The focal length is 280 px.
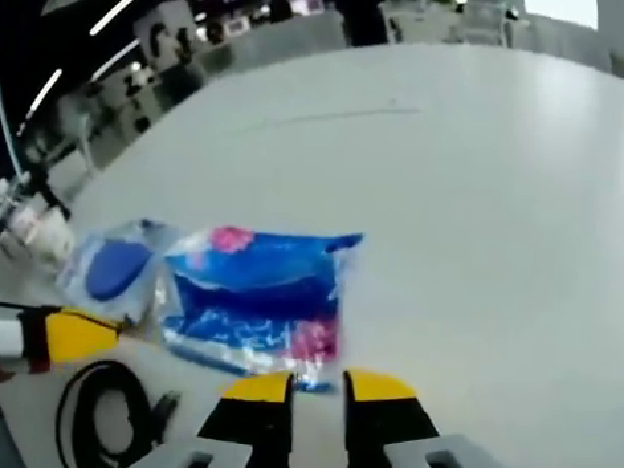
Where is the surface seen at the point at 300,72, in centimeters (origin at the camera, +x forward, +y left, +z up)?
(64.6, 3.0, 42.2)

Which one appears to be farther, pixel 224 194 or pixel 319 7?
pixel 319 7

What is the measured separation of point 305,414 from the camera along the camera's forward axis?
123mm

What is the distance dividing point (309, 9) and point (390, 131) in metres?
3.144

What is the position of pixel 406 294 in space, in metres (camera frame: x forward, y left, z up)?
(0.158, -0.056, -0.036)

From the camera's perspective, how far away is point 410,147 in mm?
265

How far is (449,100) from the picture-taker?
33.5 cm

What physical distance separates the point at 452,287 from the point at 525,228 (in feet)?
0.268

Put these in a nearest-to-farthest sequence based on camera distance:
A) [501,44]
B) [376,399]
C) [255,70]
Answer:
[376,399] → [255,70] → [501,44]

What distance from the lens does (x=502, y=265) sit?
15.0 centimetres

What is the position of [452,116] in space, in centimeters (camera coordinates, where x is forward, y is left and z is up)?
(29.9, -17.5, 14.9)

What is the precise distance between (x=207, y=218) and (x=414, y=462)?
0.871ft

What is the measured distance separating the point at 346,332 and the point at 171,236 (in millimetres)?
194

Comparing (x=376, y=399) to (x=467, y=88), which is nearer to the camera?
(x=376, y=399)

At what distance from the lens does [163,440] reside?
4.71 inches

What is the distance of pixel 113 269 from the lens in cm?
23.8

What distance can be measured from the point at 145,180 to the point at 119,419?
37.6 cm

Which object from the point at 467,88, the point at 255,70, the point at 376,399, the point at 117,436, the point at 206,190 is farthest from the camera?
the point at 255,70

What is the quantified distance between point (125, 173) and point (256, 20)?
3.421 metres

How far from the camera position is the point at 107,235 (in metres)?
0.294

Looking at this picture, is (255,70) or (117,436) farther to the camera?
(255,70)

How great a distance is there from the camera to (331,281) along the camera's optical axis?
0.143 m

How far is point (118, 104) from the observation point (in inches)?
123.40
